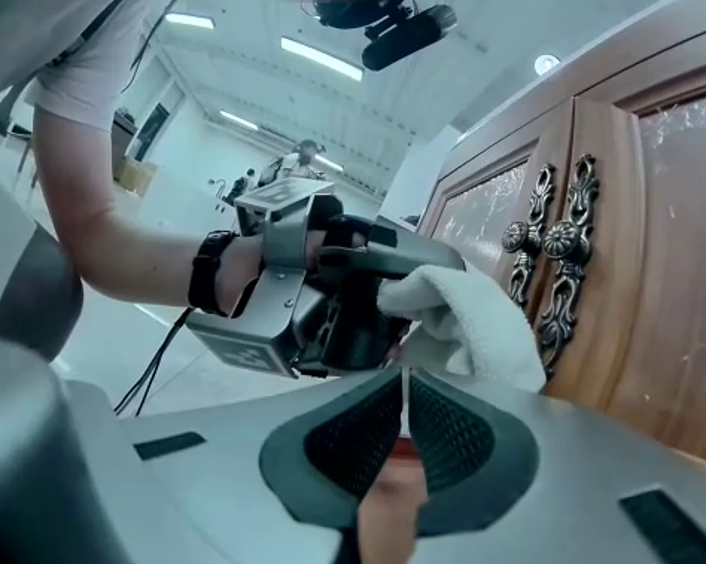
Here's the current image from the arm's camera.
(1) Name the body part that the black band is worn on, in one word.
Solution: Wrist
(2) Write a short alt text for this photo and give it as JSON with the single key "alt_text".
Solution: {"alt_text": "A person's arm with a hand-held gripper holding a white cloth beside a cabinet with ornate metal handles, in a bright room."}
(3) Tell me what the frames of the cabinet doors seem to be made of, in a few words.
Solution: Brown wood
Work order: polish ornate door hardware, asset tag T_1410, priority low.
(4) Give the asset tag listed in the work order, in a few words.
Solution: T_1410
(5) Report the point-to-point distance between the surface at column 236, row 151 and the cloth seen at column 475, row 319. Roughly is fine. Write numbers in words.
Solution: Seven hundred seventy-seven centimetres
